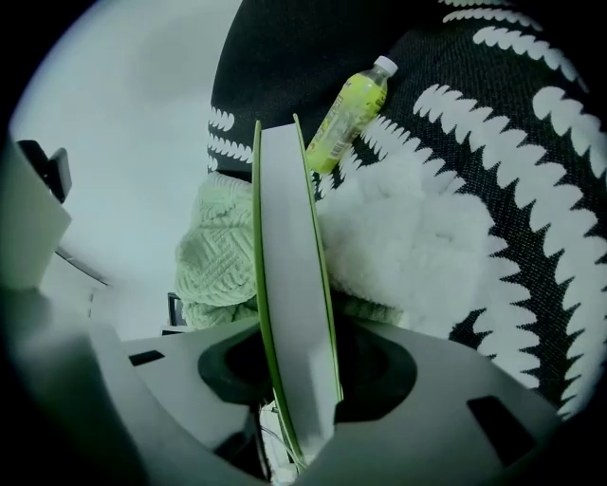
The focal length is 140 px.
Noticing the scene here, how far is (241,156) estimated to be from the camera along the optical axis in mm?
303

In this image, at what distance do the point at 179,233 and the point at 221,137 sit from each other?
0.641 meters

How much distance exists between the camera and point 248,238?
250 mm

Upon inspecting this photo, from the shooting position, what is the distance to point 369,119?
0.165 metres

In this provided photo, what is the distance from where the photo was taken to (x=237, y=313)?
0.265 meters

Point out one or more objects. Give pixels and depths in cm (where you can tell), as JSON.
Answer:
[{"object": "book", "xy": [288, 266]}, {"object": "bottle", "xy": [346, 114], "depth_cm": 16.6}]

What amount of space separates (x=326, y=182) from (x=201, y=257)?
283 millimetres

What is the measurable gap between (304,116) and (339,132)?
3.80 inches

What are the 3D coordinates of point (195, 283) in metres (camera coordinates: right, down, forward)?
(-0.203, 0.073, 0.222)

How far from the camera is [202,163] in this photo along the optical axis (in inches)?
14.15

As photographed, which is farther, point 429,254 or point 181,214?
point 181,214

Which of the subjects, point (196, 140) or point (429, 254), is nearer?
point (429, 254)

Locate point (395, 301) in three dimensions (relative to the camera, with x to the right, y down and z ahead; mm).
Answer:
(74, 48, 103)

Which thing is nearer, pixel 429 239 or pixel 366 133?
pixel 429 239

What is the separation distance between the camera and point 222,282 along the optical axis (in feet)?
0.754

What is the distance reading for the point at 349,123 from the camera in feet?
0.579

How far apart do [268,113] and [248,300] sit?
1.288ft

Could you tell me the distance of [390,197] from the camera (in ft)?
0.416
